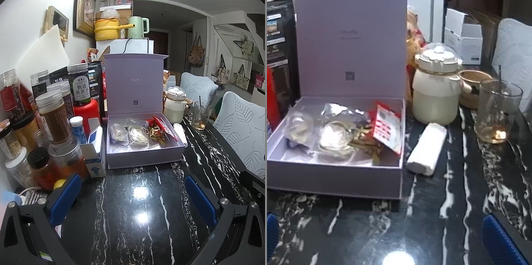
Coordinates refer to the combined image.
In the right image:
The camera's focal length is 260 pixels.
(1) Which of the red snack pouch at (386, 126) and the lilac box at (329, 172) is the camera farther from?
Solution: the red snack pouch
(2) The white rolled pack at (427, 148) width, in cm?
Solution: ~4.4 centimeters
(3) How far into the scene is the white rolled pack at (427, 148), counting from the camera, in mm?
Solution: ~438 millimeters
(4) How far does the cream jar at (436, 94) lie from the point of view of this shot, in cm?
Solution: ~48.1 centimeters
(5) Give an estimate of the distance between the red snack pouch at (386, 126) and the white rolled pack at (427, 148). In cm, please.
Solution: ~8.2 centimeters
